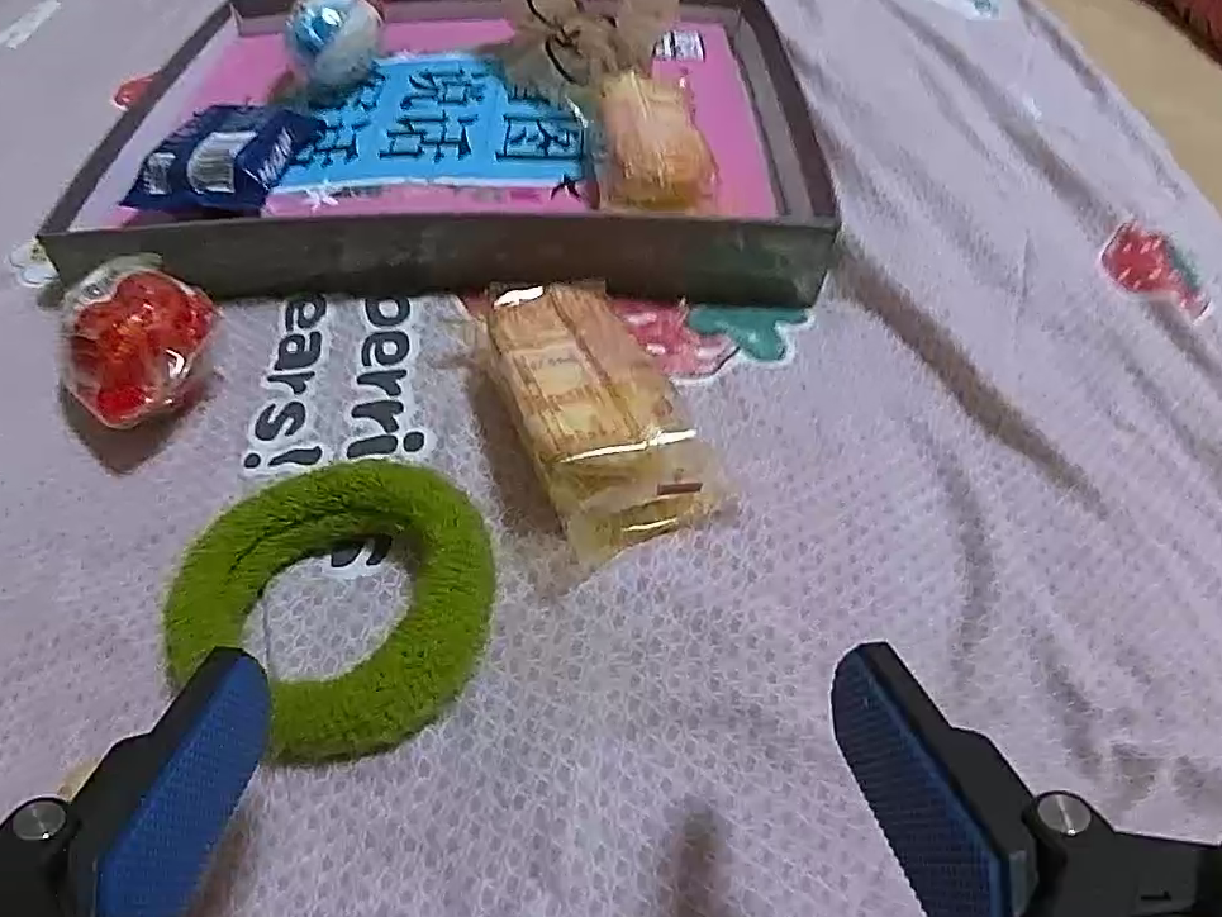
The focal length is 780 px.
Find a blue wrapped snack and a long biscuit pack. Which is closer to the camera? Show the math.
Blue wrapped snack: pixel (219, 161), depth ≈ 27.8 cm
Long biscuit pack: pixel (597, 417), depth ≈ 18.6 cm
Compare the depths: 18.6 < 27.8
Answer: long biscuit pack
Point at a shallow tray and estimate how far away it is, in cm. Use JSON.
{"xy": [438, 259], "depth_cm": 25.8}
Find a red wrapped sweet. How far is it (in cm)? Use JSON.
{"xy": [137, 341], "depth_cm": 20.6}
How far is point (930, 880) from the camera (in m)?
0.076
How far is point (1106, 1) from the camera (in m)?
0.532
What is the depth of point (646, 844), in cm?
14.7
